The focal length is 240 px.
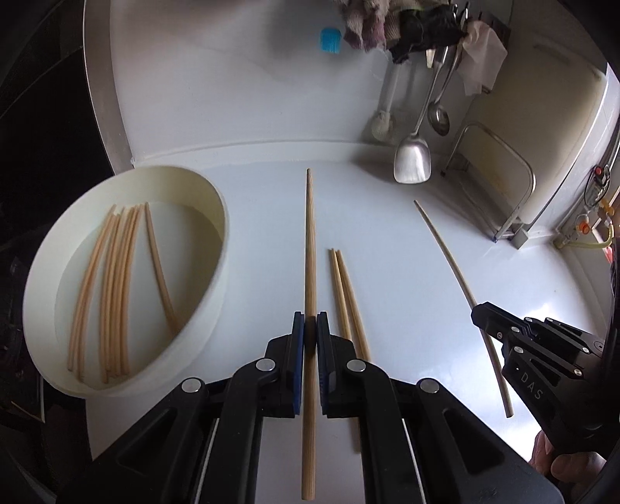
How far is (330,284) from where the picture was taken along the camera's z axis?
26.7 centimetres

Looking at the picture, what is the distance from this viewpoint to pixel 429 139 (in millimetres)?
426

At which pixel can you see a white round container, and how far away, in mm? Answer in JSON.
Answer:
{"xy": [209, 202], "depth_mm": 248}

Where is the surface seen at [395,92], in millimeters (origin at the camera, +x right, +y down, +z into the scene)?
(158, -307, 339)

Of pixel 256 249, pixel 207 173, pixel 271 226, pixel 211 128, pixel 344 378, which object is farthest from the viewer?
pixel 207 173

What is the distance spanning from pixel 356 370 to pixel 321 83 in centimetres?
40.8

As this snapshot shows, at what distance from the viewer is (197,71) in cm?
24.9

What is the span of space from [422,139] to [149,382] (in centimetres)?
51.3

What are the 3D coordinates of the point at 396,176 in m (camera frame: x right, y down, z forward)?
(0.156, -0.148, 0.393)

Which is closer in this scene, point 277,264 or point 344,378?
point 344,378

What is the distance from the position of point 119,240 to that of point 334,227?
29.4 cm

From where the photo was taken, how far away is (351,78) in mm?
315

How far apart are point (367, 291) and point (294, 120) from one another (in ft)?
1.013

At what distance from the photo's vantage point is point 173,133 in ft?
1.052

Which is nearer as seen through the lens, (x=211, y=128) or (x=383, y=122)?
(x=211, y=128)

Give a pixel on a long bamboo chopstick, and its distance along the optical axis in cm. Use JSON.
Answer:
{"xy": [309, 240], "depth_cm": 16.1}

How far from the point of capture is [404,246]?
31.8cm

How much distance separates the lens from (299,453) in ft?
0.514

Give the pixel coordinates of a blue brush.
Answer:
(330, 40)

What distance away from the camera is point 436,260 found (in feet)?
1.020
